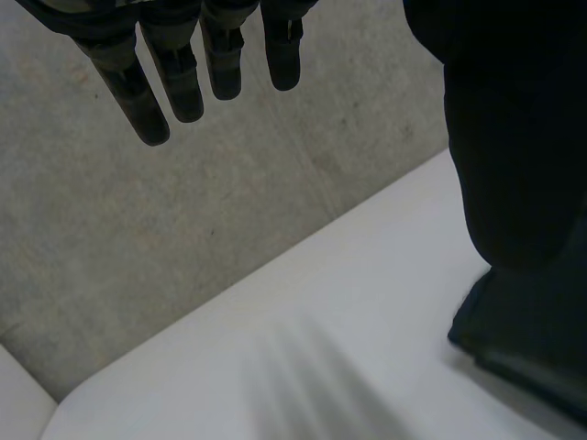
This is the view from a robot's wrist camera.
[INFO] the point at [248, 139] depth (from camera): 24 inches
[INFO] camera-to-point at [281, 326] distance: 19 inches
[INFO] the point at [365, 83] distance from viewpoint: 26 inches
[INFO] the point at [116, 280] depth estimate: 23 inches
